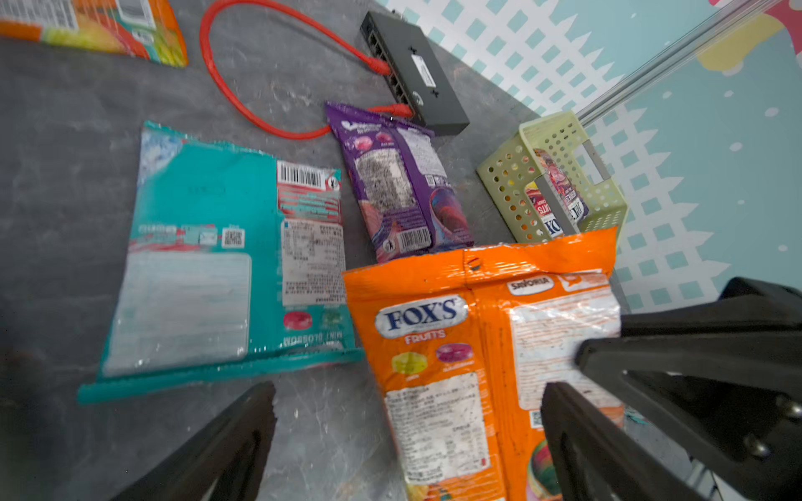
(1) Report the distance the teal candy bag at pixel 232,307 lies ahead of the fingertips along the gripper's heading. I need it in mm. Just the number.
Solution: 68
(2) Which one's nearer to the gripper jaws — the purple bag at pixel 413,216 or the fruit bag at pixel 121,26?
Solution: purple bag
(3) Is the teal candy bag at pixel 232,307 leftward or rightward of the gripper?
Solution: left
